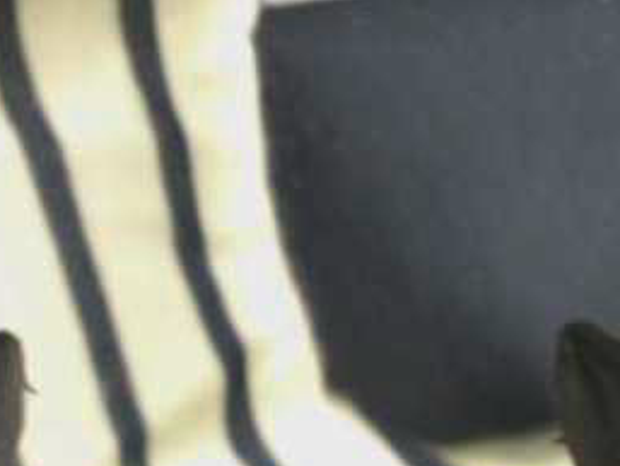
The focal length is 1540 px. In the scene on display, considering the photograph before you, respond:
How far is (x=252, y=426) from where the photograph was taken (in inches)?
8.86

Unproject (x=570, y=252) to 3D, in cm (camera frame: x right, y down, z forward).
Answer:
(4.0, 0.3, 23.6)

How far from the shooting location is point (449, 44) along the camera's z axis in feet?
0.744

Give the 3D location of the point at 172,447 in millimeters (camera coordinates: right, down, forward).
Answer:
(-20, 32, 227)

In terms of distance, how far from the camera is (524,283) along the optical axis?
9.29 inches

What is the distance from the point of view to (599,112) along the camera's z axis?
9.17 inches

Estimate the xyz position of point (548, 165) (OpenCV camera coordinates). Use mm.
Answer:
(36, -10, 233)

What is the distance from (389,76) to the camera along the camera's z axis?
22.6 centimetres

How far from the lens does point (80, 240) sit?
217 millimetres

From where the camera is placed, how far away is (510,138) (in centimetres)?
23.1

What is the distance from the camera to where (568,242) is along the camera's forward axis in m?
0.236

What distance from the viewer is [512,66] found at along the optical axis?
0.229 m
